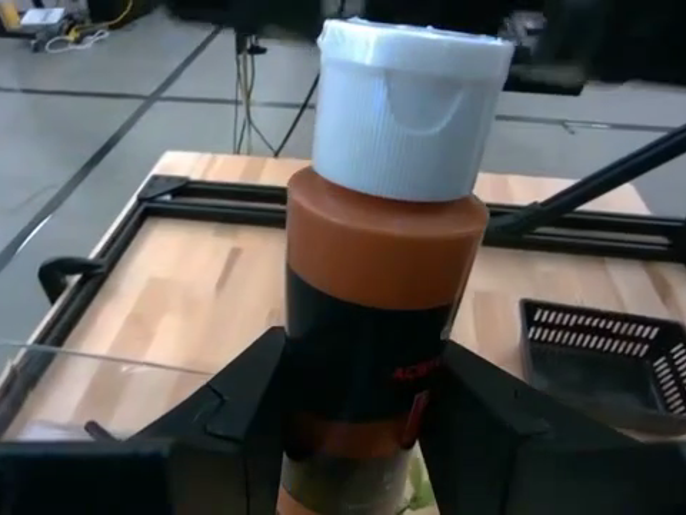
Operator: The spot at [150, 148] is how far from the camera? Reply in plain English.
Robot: The spot at [150, 148] sits about 2463 millimeters away.
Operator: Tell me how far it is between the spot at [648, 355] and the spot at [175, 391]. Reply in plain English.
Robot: They're about 479 millimeters apart.
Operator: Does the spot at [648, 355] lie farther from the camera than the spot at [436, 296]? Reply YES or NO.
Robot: YES.
